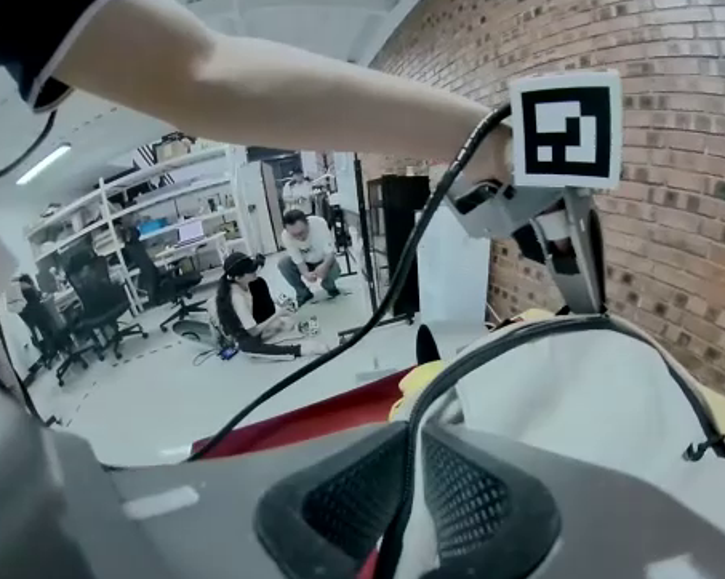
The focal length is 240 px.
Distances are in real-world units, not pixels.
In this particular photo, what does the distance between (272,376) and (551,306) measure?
159.5cm

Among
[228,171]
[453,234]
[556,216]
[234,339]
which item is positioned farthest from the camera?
[228,171]

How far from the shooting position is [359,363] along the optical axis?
1.43 m

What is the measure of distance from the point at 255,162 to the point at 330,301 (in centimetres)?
310.2

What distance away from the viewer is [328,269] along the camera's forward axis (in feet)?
7.24

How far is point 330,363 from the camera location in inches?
58.20

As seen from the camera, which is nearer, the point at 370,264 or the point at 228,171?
the point at 370,264

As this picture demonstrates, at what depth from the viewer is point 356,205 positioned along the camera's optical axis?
4.728 ft

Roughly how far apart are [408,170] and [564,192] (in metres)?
1.97

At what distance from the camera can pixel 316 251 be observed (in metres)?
2.09

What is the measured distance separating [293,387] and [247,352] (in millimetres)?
473

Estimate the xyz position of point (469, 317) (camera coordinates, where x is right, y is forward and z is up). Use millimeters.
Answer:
(566, 1192, -148)

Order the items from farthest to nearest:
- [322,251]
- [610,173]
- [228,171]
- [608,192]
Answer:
[228,171]
[322,251]
[608,192]
[610,173]

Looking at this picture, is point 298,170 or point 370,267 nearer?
point 370,267

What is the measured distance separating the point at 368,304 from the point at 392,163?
1367mm

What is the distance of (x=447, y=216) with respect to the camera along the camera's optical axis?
3.277 feet

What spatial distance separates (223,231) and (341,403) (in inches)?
144.54

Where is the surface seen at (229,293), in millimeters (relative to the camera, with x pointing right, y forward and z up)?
(-898, 1600, -19)

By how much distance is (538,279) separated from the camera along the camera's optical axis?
925 mm

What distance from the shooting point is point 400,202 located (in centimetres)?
150.8

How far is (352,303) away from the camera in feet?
7.37

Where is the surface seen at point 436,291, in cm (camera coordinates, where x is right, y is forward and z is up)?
(37.3, 119.2, -1.0)

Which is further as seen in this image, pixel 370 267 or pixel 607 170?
pixel 370 267
